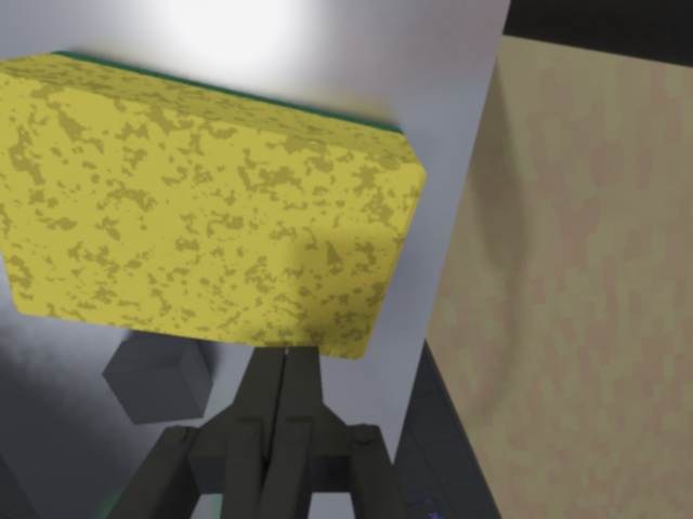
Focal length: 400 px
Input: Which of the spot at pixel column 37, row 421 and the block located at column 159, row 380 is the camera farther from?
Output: the spot at pixel column 37, row 421
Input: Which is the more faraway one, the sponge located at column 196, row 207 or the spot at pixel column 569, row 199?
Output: the spot at pixel column 569, row 199
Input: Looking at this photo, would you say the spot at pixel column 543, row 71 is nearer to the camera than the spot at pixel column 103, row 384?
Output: no
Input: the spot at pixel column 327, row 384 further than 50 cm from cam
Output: no
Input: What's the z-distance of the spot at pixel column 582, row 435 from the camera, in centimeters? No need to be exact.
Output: 166 cm
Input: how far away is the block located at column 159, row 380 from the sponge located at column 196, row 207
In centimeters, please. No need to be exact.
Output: 9 cm
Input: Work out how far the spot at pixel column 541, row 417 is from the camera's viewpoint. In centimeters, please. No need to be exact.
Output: 159 cm
